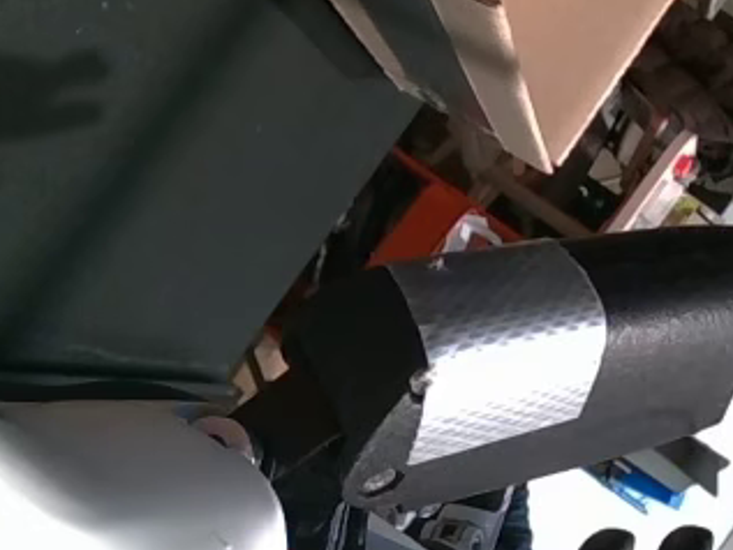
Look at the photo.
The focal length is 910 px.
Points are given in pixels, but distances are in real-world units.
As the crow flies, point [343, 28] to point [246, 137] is 0.06 metres.
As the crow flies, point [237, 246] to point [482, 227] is 1.24 metres.
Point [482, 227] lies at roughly 1.65 metres from the camera.
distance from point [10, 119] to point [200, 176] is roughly 0.11 metres
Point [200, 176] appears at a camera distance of 0.38 metres.
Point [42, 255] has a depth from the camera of 0.33 metres.
